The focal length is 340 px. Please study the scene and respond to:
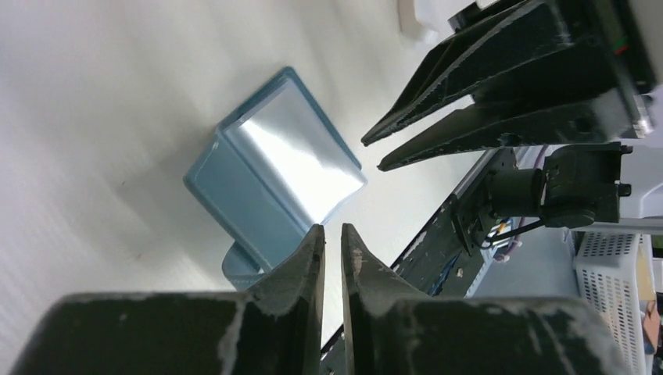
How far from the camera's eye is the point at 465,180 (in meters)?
0.43

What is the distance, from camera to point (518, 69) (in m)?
0.16

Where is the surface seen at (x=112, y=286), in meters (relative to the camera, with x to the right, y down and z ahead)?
(-0.118, 0.052, 0.176)

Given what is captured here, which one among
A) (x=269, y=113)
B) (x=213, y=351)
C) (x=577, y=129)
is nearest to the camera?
(x=213, y=351)

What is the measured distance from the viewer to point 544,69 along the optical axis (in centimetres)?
15.4

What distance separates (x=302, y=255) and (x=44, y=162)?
145mm

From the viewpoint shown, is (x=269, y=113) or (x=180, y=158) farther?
(x=269, y=113)

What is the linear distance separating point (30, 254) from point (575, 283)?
0.90 metres

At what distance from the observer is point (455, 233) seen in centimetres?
40.7

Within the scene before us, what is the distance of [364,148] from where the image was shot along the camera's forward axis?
0.31 meters

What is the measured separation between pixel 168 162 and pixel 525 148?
55.3 centimetres

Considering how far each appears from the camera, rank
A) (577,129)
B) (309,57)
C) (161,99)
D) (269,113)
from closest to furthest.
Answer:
(577,129)
(161,99)
(269,113)
(309,57)

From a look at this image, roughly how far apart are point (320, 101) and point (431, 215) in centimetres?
18.5

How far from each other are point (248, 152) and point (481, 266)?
0.36 meters

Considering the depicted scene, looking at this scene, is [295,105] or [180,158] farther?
[295,105]

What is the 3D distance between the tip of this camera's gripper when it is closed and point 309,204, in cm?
9.5

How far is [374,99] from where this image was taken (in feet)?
1.05

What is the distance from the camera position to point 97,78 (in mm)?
175

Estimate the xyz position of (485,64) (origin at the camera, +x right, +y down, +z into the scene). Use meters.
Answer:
(0.068, -0.057, 0.154)

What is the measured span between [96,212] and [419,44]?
342mm

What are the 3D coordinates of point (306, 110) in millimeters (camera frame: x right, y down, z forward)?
(-22, -57, 245)

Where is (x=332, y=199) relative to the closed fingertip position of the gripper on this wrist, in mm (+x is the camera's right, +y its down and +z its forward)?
(-1, -10, 107)

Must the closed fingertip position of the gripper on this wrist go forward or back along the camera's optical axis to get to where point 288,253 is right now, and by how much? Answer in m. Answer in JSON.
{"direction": "forward", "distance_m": 0.081}

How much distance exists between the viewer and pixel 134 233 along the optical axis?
18.4 cm

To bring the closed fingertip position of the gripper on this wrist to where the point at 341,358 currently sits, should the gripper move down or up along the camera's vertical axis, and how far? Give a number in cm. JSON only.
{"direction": "down", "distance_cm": 12.3}

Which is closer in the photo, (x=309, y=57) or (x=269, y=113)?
(x=269, y=113)

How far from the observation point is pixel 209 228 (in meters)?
0.21
